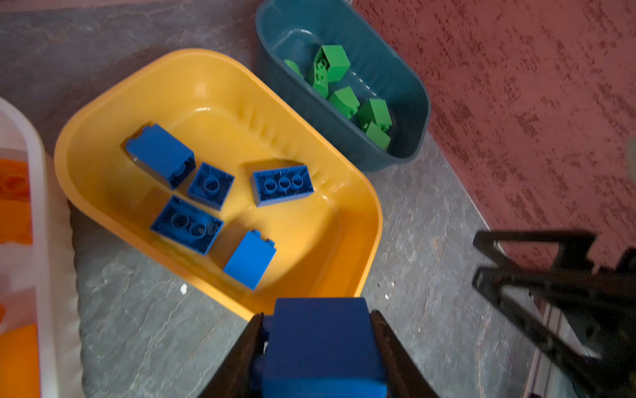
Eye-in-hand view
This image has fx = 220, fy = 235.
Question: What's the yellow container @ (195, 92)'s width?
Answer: 16.3 cm

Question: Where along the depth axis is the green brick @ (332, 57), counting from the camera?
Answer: 31.4 cm

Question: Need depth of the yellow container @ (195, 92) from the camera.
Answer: 22.3 cm

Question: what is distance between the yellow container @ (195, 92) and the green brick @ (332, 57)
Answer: 19.0 cm

